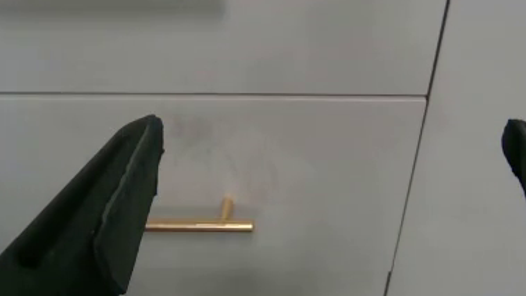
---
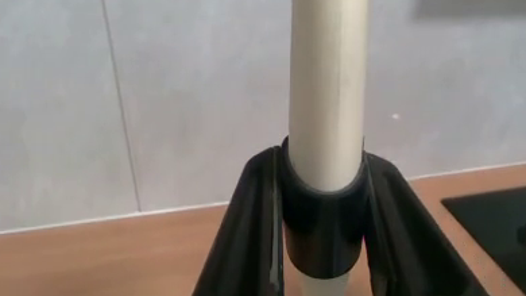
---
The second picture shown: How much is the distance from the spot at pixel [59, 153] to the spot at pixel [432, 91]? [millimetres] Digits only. 576
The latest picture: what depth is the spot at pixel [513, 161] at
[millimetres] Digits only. 854
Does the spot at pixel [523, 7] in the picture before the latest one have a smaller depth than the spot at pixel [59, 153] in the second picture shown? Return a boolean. true
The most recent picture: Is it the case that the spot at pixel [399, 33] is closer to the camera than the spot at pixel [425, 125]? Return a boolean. true
